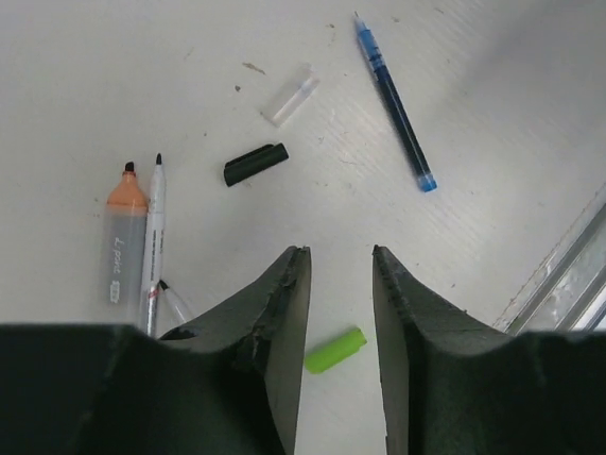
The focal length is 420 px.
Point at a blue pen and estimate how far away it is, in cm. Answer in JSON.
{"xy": [395, 106], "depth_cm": 26.6}
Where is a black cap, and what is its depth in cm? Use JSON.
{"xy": [256, 162], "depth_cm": 25.4}
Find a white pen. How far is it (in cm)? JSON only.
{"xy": [152, 269], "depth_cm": 24.9}
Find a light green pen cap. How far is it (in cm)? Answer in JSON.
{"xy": [326, 356], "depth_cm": 26.5}
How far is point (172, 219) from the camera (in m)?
0.258
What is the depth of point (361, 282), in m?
0.273
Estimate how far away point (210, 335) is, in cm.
7.0
